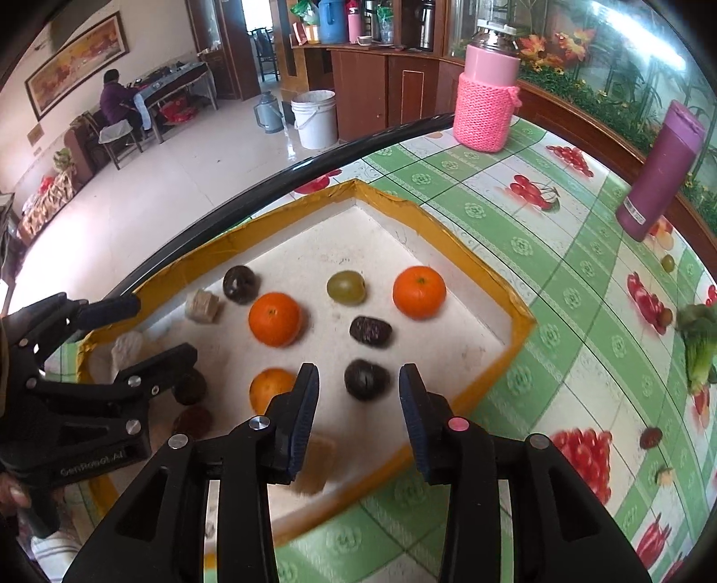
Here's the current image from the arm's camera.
**Question:** Estimate how far from the lens the pink knit-covered jar at (486, 86) is.
**Answer:** 22.8 cm

**Question:** What's the spatial distance between the pink knit-covered jar at (486, 86) and the green grape at (345, 287)?
**Answer:** 28.6 cm

**Question:** How much farther away does the green grape at (345, 287) sit than point (410, 424)?
**Answer:** 9.0 cm

**Question:** What distance separates point (260, 88) from the camera?
**Answer:** 277.4 cm

**Question:** farther from camera: point (543, 236) than point (395, 301)?
**Answer:** yes

**Question:** Would you say point (398, 151) lies more than 10 cm from where the camera is?
**Answer:** yes

**Question:** I'd like the distance from the camera to point (484, 94).
**Answer:** 23.8 cm

